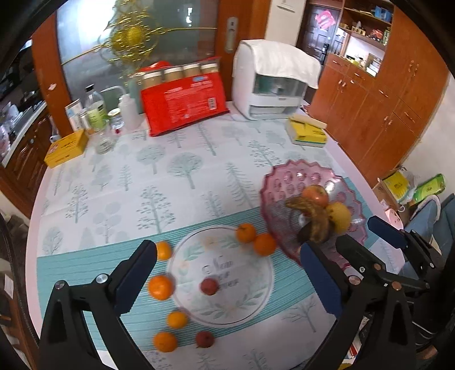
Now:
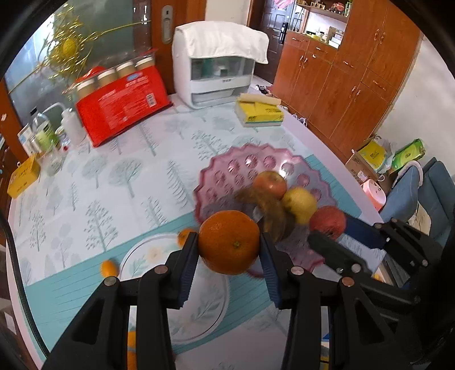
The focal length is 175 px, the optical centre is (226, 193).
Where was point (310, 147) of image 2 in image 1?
[346, 170]
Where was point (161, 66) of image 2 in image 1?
[223, 74]
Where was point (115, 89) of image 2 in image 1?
[181, 86]
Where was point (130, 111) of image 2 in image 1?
[192, 110]
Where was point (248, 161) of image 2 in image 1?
[299, 174]
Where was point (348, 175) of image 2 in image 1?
[375, 199]
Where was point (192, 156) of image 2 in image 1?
[249, 162]
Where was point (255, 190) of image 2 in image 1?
[305, 199]
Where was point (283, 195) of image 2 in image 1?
[325, 206]
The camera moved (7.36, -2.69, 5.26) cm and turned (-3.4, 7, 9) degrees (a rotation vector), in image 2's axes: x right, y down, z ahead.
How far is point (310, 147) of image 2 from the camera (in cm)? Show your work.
In image 1: (346, 170)
Lens distortion: too large to triangulate
Depth ≈ 49.9 cm
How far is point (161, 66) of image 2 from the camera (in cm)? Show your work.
In image 1: (223, 74)
Lens distortion: too large to triangulate
Depth ≈ 47.6 cm
